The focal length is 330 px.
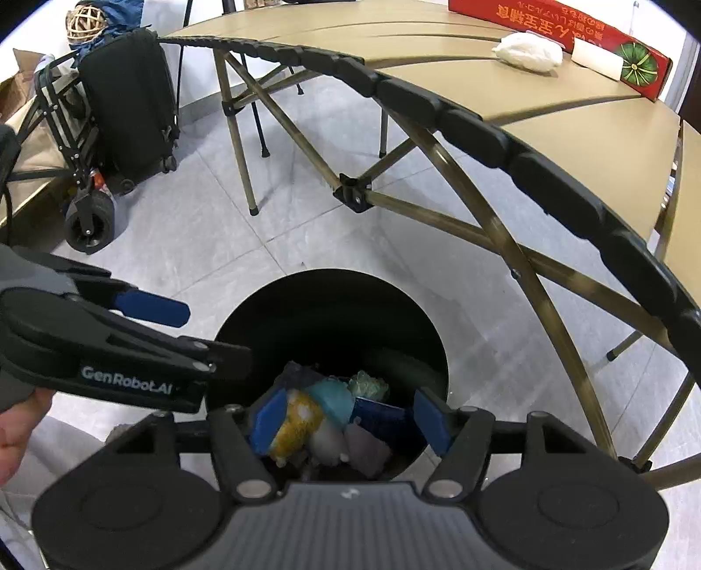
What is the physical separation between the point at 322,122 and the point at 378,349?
96.0 centimetres

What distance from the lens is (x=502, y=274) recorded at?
664mm

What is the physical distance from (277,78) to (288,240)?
1.104 meters

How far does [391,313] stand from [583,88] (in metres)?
0.279

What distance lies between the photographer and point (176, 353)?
109mm

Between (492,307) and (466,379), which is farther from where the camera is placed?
(492,307)

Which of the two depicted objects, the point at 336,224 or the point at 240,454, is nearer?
the point at 240,454

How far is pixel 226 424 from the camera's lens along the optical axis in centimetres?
8.4

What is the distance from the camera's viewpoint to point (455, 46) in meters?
0.138

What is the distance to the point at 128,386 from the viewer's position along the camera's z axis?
88 mm

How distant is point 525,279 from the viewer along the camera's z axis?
187mm

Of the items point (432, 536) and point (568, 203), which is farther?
point (568, 203)

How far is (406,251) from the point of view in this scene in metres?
0.697

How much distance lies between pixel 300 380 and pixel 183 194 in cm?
73.6

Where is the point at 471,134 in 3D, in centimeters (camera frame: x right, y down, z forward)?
(3.5, -5.3, 8.0)

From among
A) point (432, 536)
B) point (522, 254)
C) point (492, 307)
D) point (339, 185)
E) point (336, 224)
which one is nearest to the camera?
point (432, 536)

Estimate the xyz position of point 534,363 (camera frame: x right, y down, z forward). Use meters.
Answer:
(0.354, 0.092, 0.556)

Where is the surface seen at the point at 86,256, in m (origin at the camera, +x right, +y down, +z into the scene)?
(-0.806, -0.182, 0.735)

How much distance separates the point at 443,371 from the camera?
276 millimetres

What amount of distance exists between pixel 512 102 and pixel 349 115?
1.171 meters

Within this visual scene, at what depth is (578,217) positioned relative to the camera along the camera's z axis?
65mm

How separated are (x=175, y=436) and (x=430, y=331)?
0.255 metres

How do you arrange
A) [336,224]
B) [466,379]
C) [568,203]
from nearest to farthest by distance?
[568,203], [466,379], [336,224]
